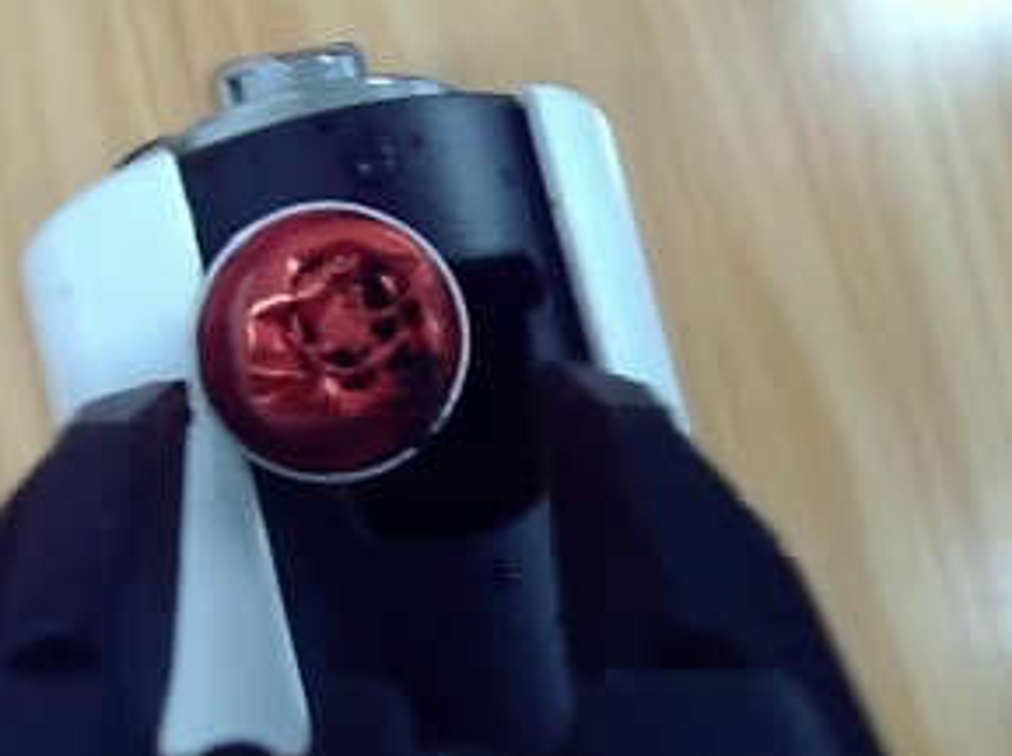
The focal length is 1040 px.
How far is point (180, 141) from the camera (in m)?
0.140
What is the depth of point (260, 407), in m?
0.120
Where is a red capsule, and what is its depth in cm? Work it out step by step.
Position in the image: (334, 337)
Opposite edges: (334, 201), (334, 481)
Span in the image = 481 - 201 = 280 px
Actual span ≈ 3.4 cm
Depth = focal length × actual span / span in the image = 1040 × 3.4 / 280 = 12.6 cm
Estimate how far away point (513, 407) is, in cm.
13.7
